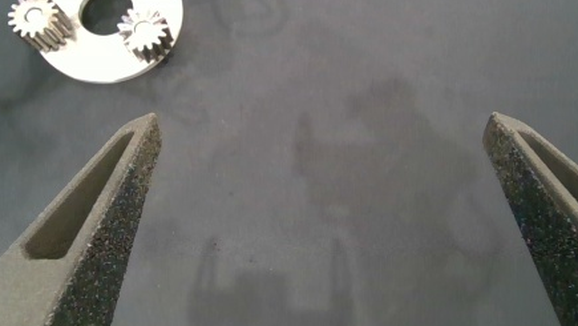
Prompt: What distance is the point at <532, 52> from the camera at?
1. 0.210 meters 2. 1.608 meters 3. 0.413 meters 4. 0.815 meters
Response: 3

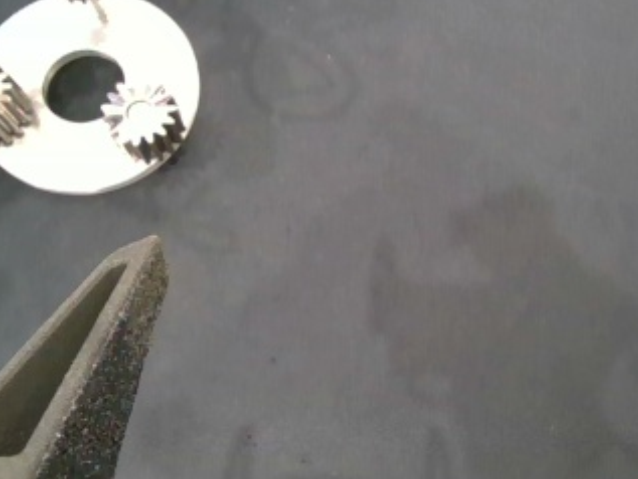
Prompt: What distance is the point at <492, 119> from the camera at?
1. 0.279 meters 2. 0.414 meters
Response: 2

